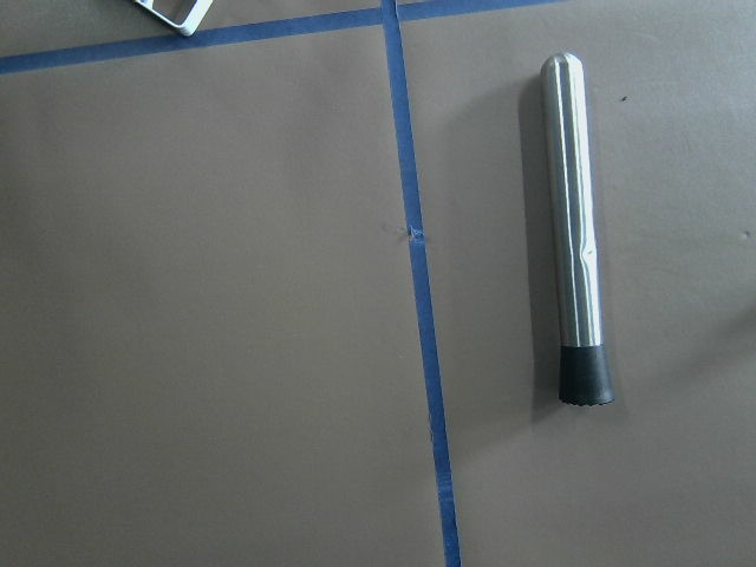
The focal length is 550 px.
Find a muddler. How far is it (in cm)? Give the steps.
Position in the image: (577, 223)
Opposite edges: (555, 54), (587, 405)
Span in the image = sqrt((587 - 555)**2 + (405 - 54)**2) = 352 px
Physical span ~ 20.8 cm
Depth = focal length * physical span / span in the image = 550 * 20.8 / 352 = 32.5 cm
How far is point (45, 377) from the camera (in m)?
0.35
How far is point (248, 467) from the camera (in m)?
0.36
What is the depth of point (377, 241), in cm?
34.4
